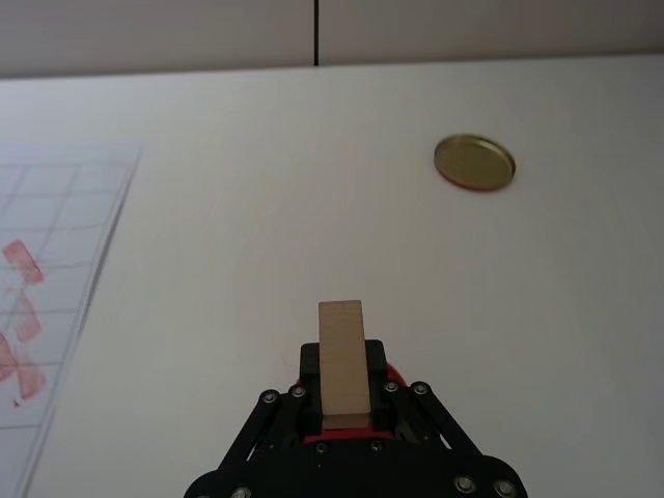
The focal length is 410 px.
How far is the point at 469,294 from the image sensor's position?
0.27 metres

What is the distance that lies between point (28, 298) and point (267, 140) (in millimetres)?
205

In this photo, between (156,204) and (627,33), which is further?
(627,33)

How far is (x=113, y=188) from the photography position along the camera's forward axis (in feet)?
1.01

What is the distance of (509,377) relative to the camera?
0.23m

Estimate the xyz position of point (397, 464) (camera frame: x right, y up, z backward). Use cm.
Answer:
(1.8, -5.8, -10.9)

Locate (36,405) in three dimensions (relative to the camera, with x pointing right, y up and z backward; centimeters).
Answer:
(-15.5, -8.2, -21.4)

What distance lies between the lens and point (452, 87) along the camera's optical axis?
0.41 m

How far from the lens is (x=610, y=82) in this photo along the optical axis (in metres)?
0.42

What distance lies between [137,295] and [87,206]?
0.295 ft

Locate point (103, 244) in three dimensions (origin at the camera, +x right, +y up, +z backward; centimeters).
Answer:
(-15.5, 0.3, -27.7)

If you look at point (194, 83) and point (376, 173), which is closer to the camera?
point (376, 173)

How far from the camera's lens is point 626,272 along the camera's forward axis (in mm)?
281

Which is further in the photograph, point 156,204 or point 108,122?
point 108,122

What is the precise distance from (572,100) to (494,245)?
0.721ft

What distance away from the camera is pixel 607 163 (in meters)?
0.35

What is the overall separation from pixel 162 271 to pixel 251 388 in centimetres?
10.1

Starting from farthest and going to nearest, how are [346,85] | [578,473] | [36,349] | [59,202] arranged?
[346,85] → [59,202] → [36,349] → [578,473]

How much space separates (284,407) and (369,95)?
0.32 meters

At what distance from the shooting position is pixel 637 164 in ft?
1.15

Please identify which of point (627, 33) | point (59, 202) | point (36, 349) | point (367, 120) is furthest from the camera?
point (627, 33)

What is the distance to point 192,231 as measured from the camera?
287 mm

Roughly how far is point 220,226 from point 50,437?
15.5 centimetres
